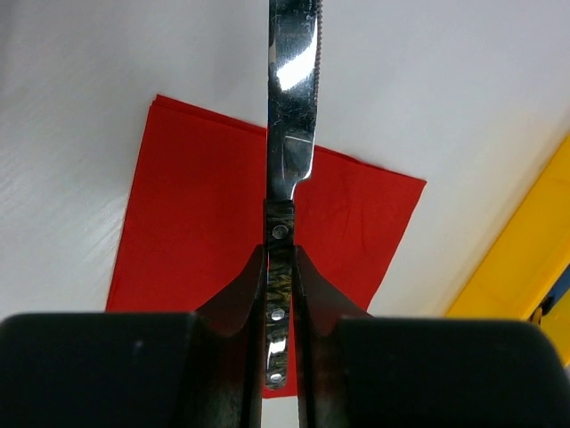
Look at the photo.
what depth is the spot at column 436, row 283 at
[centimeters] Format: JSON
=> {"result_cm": 33.0}
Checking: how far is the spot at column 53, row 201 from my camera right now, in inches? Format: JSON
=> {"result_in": 5.9}
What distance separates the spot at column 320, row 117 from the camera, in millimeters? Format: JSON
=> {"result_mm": 195}
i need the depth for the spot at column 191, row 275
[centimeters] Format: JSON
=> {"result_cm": 19.8}
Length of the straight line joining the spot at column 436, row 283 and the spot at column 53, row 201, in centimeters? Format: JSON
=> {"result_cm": 31.1}
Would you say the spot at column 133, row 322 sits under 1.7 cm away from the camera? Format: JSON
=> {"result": false}
